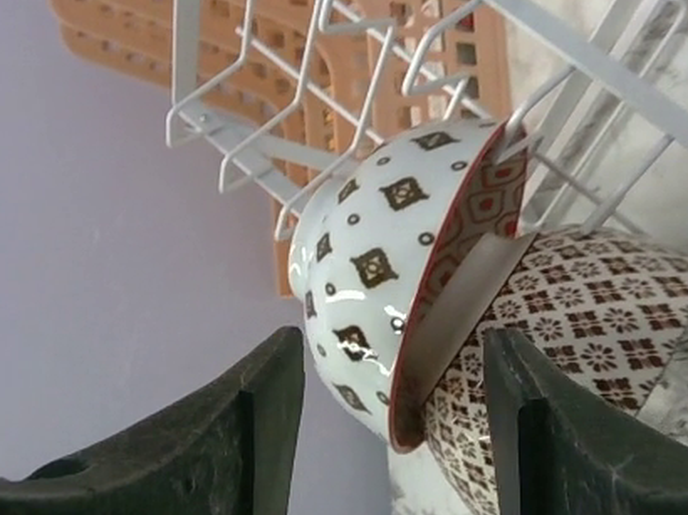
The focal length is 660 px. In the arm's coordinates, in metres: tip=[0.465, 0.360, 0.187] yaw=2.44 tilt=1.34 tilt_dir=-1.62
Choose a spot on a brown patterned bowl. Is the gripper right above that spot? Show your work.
Brown patterned bowl: pixel (601, 299)
Where the gripper would land: (643, 323)
Error right in the picture: about -0.009 m
Error up in the picture: about 0.006 m
Picture right, in the arm's axes = (cos(yaw), sin(yaw)) = (cos(2.44), sin(2.44)) = (-0.764, 0.645)
Picture up, in the arm's axes = (-sin(yaw), cos(yaw)) = (-0.645, -0.764)
Move = error right * picture right + error up * picture up = -0.009 * (-0.764, 0.645) + 0.006 * (-0.645, -0.764) = (0.003, -0.010) m
New position = tip + move = (0.465, 0.360) + (0.003, -0.010) = (0.468, 0.350) m
Distance to move = sqrt(0.003^2 + (-0.010)^2) = 0.010 m
Lined up (within 0.02 m)? 0.010 < 0.02, so yes
